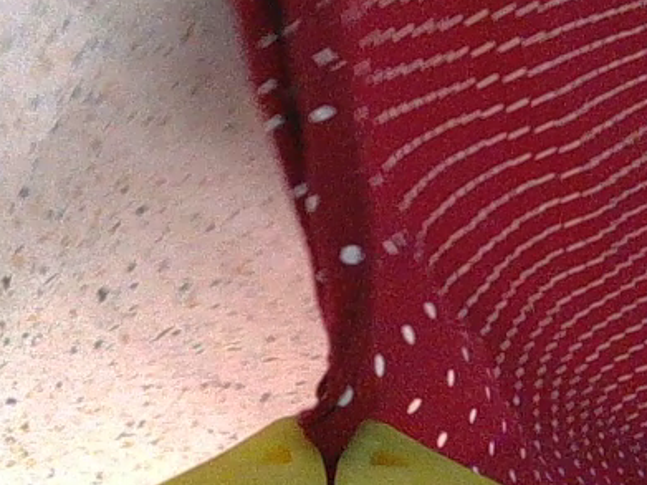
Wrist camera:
range offset point (568, 237) behind point (88, 235) (cm): 10.3
more distant of point (550, 110) / point (33, 414): point (550, 110)
est. distance point (124, 399) to point (568, 237) (cm): 20.5
camera range to point (70, 96) (cm): 18.5
depth at point (124, 399) (cm): 20.8
depth reading for point (186, 45) (cm): 20.2
real distance point (70, 96) to point (88, 235) (cm): 4.1
Distance (point (33, 414), point (550, 110)) (cm): 23.2
